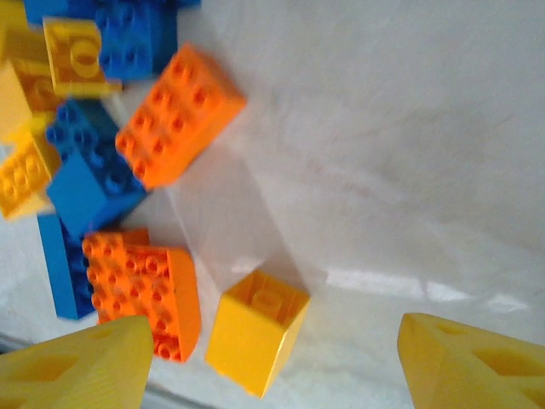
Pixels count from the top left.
Q1. Which way should the gripper move sideways to back away from the flat orange brick at pixel (x=145, y=294), left or right, from the camera's view?
A1. Right.

Q2. From the camera's viewpoint, on which side of the small yellow brick at pixel (x=254, y=331) is the flat orange brick at pixel (x=145, y=294) located: right or left?
A2. Left.

